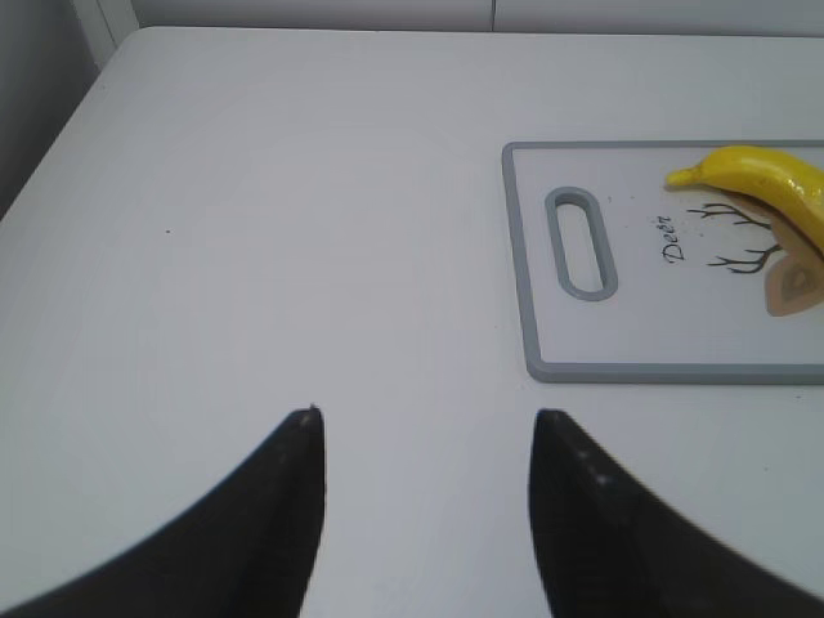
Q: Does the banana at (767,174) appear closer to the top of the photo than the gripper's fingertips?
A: Yes
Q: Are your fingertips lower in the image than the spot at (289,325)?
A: Yes
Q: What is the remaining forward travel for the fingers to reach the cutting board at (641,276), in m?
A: 0.309m
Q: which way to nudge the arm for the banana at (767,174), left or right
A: Right
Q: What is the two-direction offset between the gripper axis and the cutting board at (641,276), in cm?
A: 15.1cm right, 7.0cm down
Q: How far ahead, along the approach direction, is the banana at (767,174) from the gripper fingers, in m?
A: 0.357m
